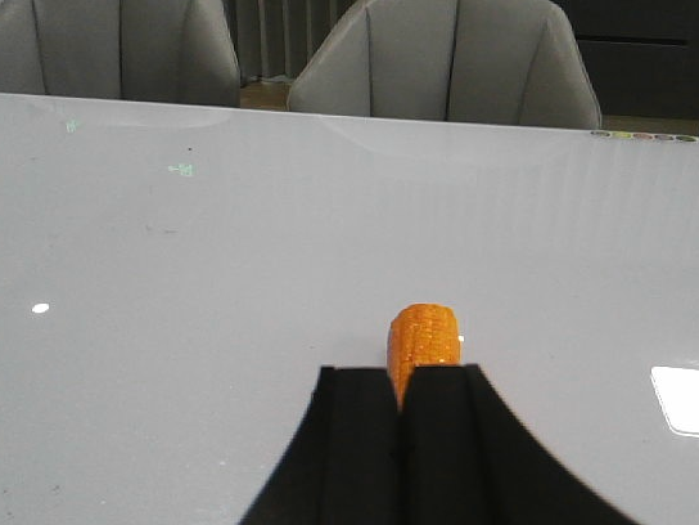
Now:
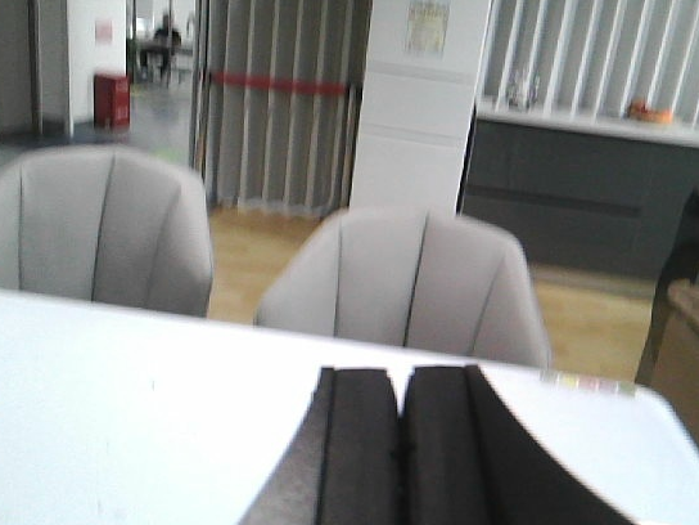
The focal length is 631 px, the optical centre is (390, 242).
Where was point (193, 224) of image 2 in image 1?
[213, 25]
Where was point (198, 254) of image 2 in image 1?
[222, 58]
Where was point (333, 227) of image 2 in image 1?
[360, 10]
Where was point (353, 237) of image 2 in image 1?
[382, 16]
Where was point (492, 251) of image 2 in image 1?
[533, 19]
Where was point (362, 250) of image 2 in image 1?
[393, 31]
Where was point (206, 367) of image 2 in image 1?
[241, 134]
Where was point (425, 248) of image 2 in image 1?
[461, 25]
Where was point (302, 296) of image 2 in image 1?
[333, 82]
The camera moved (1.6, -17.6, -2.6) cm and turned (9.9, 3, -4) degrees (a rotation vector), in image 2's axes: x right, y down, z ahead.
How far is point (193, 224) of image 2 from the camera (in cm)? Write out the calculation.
In image 1: (213, 25)
Lens distortion: small
With the camera's turn undone = (213, 25) rotated by (-9.9, -3, 4) degrees = (197, 126)
Parallax in y = 126 − 224 = -98 px
Pixels from centre = 126 − 242 = -116 px
Depth = (focal length × move down − pixels from centre × move ahead) ÷ parallax = (631 × (-17.6) − (-116) × (-2.6)) ÷ (-98) = (-11105.6 − 301.6) ÷ (-98) = -11407.2 ÷ (-98) = 116.4 cm
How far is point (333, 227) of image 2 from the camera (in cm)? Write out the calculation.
In image 1: (360, 10)
Lens distortion: small
With the camera's turn undone = (360, 10) rotated by (-9.9, -3, 4) degrees = (341, 124)
Parallax in y = 124 − 227 = -103 px
Pixels from centre = 124 − 242 = -118 px
Depth = (focal length × move down − pixels from centre × move ahead) ÷ parallax = (631 × (-17.6) − (-118) × (-2.6)) ÷ (-103) = (-11105.6 − 306.8) ÷ (-103) = -11412.4 ÷ (-103) = 110.8 cm
